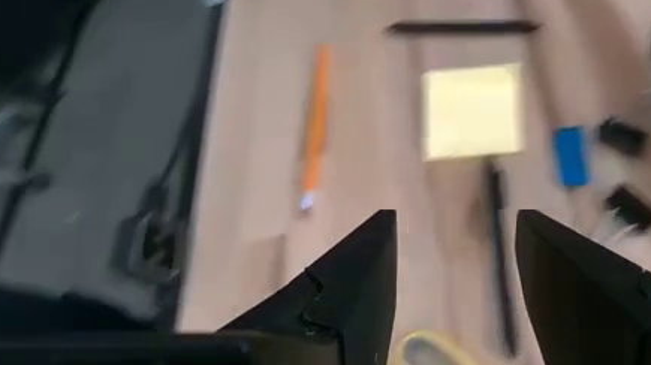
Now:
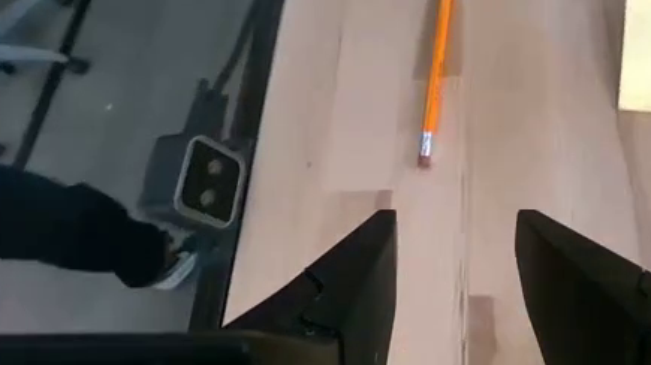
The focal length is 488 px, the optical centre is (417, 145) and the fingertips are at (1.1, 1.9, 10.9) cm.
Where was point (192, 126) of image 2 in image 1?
[143, 209]
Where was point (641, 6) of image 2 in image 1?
[432, 93]
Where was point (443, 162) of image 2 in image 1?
[319, 212]
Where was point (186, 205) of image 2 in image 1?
[144, 261]
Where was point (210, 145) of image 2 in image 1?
[157, 222]
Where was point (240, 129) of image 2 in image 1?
[175, 214]
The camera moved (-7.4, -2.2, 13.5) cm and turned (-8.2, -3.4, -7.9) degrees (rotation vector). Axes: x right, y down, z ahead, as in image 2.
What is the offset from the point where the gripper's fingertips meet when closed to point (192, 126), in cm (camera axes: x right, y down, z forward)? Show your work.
In image 1: (143, 209)
Lens distortion: small, but the shift is too small to rely on once the turn is undone
Depth: about 27.6 cm
Right of the camera = (x - centre x) * depth / focal length = (192 - 417) * 27.6 / 488 = -12.7 cm
Down from the camera = (y - centre y) * depth / focal length = (126 - 145) * 27.6 / 488 = -1.1 cm
From the fingertips = (right, down, depth) - fingertips = (-12.7, -1.1, 27.6) - (1.1, 1.9, 10.9) = (-13.8, -3.0, 16.7) cm
If I closed now, would that point be between the fingertips? no
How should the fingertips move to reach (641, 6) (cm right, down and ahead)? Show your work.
In image 1: (432, 93)
Lens distortion: small
Corrected for the turn = (432, 93) rotated by (8.2, 3.4, 7.9) degrees = (474, 25)
Parallax in x = 474 - 641 = -167 px
Pixels from centre = 474 - 417 = 57 px
Depth = (focal length * move right - pixels from centre * move ahead) / parallax = (488 * (-7.4) - 57 * 13.5) / (-167) = (-3611.2 - 769.5) / (-167) = -4380.7 / (-167) = 26.2 cm
Right of the camera = (x - centre x) * depth / focal length = (641 - 417) * 26.2 / 488 = 12.0 cm
Down from the camera = (y - centre y) * depth / focal length = (6 - 145) * 26.2 / 488 = -7.5 cm
From the fingertips = (right, down, depth) - fingertips = (12.0, -7.5, 26.2) - (1.1, 1.9, 10.9) = (10.9, -9.4, 15.3) cm
If I closed now, would that point be between the fingertips? no
